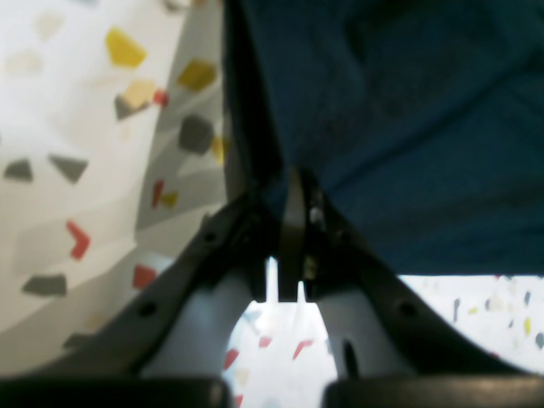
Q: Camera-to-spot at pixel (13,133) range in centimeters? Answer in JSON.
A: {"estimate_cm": 9.5}
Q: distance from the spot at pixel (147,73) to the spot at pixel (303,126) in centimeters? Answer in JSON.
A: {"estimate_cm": 6.3}
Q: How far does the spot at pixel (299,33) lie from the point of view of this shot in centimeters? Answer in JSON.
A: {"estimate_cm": 13.4}
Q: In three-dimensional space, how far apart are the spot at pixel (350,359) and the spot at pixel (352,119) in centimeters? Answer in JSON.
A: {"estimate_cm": 10.4}
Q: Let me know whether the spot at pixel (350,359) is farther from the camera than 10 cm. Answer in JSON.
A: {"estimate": false}
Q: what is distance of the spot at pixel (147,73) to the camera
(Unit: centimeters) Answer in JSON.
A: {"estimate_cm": 11.2}
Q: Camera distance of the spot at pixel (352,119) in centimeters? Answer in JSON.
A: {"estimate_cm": 14.4}
